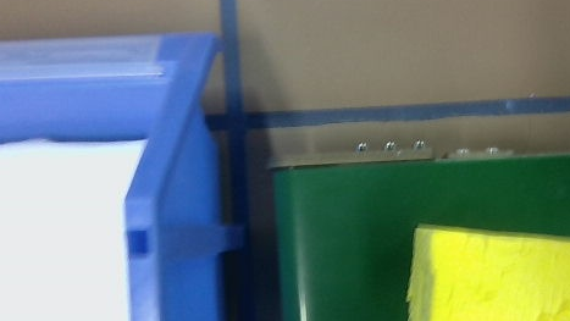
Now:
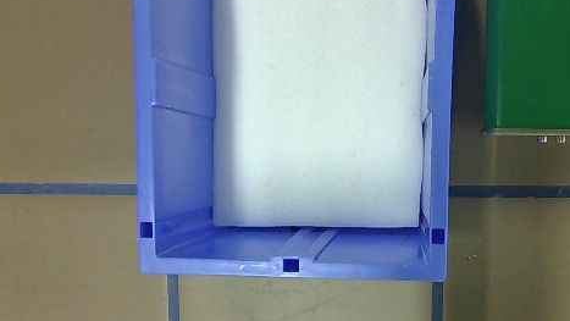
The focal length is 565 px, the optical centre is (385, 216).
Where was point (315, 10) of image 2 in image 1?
[42, 290]
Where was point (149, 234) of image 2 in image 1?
out of view
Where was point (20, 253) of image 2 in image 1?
out of view
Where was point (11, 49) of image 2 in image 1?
out of view
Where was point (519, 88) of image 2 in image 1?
out of view
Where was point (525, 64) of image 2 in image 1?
out of view
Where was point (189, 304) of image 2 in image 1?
out of view
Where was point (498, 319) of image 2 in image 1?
out of view
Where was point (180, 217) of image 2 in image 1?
out of view
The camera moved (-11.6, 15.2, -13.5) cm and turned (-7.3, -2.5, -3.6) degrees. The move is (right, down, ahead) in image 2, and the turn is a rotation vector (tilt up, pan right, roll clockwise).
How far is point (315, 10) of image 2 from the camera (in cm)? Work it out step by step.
Same point in image 1: (42, 290)
Lens distortion: small
Corrected for the turn = (42, 290) rotated by (7.3, 2.5, 3.6) degrees = (75, 197)
Shift in x = 75 − 315 = -240 px
Pixels from centre = 75 − 385 = -310 px
Depth = (focal length × move right − pixels from centre × move ahead) ÷ shift = (565 × (-11.6) − (-310) × (-13.5)) ÷ (-240) = (-6554 − 4185) ÷ (-240) = -10739 ÷ (-240) = 44.7 cm
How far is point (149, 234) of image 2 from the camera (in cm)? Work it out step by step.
Same point in image 1: out of view, so can't triangulate
Depth ≈ 36.9 cm
